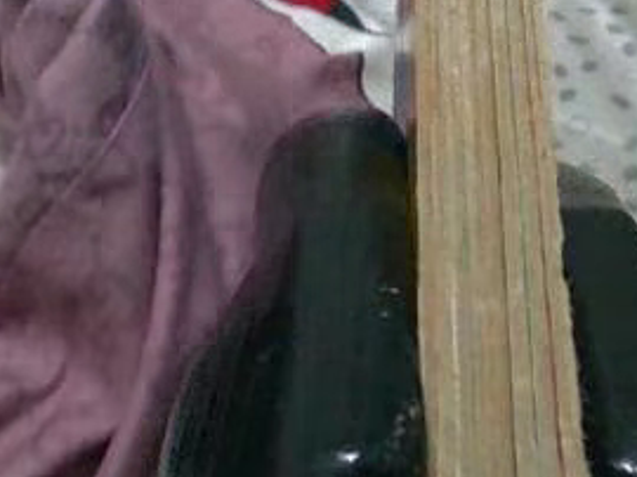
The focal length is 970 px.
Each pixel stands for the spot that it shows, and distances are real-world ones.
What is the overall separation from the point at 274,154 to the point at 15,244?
4.26 inches

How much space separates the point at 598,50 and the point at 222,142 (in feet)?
0.621

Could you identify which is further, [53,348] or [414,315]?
[53,348]

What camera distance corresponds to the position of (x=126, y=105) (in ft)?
0.594

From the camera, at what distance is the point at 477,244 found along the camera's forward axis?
66mm

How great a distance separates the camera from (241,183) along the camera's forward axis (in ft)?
0.689

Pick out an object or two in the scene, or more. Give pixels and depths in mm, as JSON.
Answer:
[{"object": "thin flat book", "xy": [473, 27], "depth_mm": 75}]

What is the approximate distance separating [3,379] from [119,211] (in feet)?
0.120

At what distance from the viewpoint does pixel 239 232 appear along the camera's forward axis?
20.4cm

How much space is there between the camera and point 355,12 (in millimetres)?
327

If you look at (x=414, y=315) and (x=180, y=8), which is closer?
(x=414, y=315)

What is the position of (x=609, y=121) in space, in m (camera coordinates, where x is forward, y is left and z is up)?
(0.314, -0.097, 0.039)

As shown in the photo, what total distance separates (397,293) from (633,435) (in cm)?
1.7

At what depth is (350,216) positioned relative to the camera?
0.073m

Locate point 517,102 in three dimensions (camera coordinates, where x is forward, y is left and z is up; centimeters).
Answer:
(7.1, -1.5, 1.0)

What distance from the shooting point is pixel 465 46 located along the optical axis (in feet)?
0.244

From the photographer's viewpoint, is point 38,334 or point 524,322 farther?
point 38,334

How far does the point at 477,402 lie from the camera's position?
6.3 centimetres
